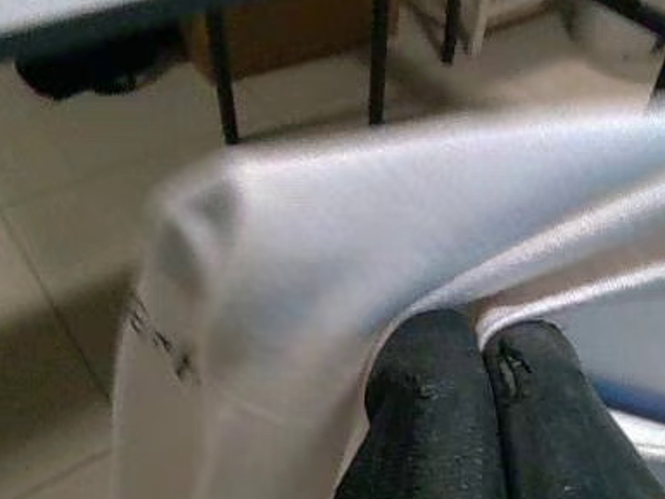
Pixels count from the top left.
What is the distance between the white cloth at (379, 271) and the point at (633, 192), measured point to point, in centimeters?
3.7 centimeters
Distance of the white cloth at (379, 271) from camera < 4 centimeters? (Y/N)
N
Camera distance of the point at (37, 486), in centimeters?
95.5 centimeters
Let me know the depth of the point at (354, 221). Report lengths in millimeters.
94 millimeters
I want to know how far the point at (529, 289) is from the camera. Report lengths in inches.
3.7 inches
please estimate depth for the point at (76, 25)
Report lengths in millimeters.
347 millimeters
